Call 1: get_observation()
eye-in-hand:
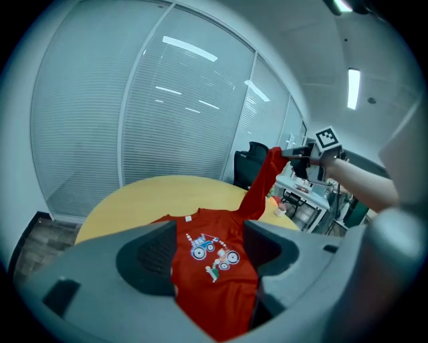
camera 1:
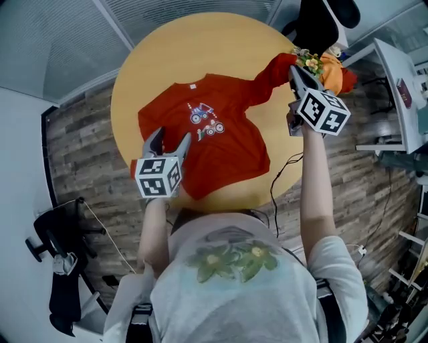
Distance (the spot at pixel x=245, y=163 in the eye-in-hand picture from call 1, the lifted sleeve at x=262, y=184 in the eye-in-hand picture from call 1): 68.9 cm.
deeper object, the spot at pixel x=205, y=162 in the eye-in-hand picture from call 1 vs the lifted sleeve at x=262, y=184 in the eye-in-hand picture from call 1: The spot at pixel x=205, y=162 in the eye-in-hand picture from call 1.
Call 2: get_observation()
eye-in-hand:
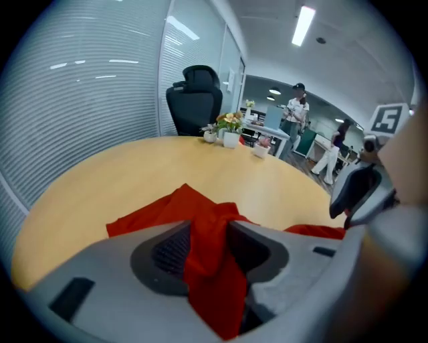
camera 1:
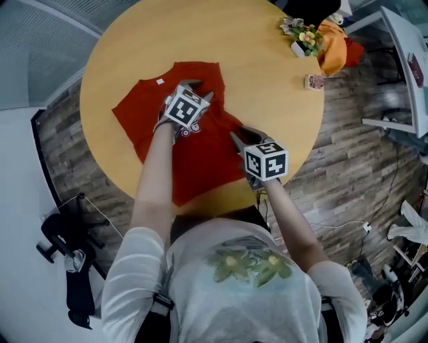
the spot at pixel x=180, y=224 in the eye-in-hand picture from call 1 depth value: 32.3 cm.
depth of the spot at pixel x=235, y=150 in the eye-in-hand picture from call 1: 120.6 cm.
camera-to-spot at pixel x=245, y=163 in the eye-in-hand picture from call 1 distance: 99.2 cm.
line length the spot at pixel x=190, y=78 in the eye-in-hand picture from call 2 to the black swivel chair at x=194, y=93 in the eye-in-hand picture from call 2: 19.5 cm.
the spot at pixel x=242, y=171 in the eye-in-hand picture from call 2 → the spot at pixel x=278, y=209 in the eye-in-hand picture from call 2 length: 14.3 cm.
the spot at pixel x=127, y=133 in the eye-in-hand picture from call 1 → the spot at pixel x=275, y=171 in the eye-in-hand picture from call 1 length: 96.2 cm.
